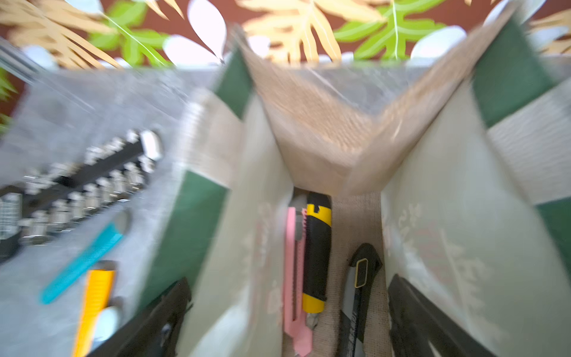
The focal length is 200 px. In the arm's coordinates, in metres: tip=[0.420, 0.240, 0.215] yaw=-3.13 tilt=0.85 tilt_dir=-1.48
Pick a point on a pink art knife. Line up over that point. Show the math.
Pink art knife: pixel (293, 271)
Going straight down, the gripper lands at: (298, 275)
Error right in the image ≈ -0.006 m
Error up in the image ≈ 0.004 m
Image right, in the arm's axes = (cos(yaw), sin(yaw)) = (cos(-3.13), sin(-3.13)) = (-1.000, -0.012)
Image up, in the arm's axes = (-sin(yaw), cos(yaw)) = (0.012, -1.000)
Move = error right × image right + error up × image up = -0.006 × (-1.000, -0.012) + 0.004 × (0.012, -1.000) = (0.006, -0.004) m
Target = tip + move = (0.420, 0.240) + (0.006, -0.004) = (0.426, 0.236) m
Length of the move = √(0.006² + (-0.004)²) = 0.007 m
Lined up already (within 0.02 m)? 0.007 < 0.02, so yes
